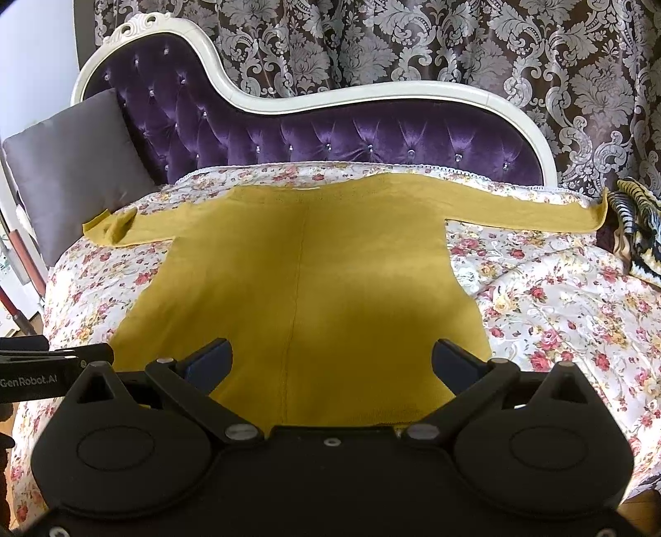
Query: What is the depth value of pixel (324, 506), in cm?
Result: 4 cm
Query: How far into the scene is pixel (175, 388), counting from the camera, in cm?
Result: 7 cm
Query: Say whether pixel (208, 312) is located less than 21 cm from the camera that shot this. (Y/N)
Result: N
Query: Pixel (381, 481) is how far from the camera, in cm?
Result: 4 cm
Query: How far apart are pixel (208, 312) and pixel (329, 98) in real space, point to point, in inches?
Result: 21 in
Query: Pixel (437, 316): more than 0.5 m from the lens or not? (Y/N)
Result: N
